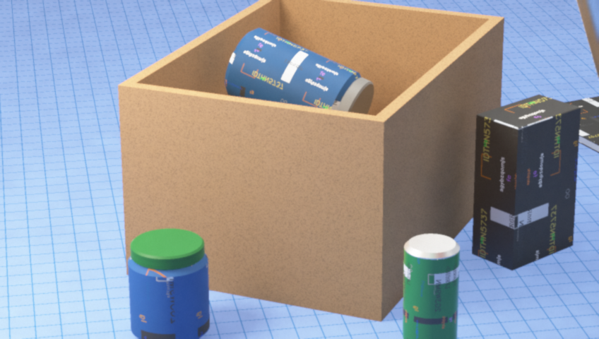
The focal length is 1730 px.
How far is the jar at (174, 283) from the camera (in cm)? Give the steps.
Physical size ≈ 8.0 cm
Edges: (128, 285), (208, 282)
Size in pixels = √((208 − 128)² + (285 − 282)²) = 80 px
Distance from the camera = focal length × physical size / size in pixels = 1730 × 8.0 / 80 = 173.0 cm
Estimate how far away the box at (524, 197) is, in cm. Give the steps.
Physical size ≈ 18.7 cm
Edges: (522, 265), (529, 97)
Size in pixels = √((529 − 522)² + (265 − 97)²) = 168 px
Distance from the camera = focal length × physical size / size in pixels = 1730 × 18.7 / 168 = 192.6 cm
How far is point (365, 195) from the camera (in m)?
1.75
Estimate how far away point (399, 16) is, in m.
2.10
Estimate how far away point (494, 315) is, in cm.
180.8
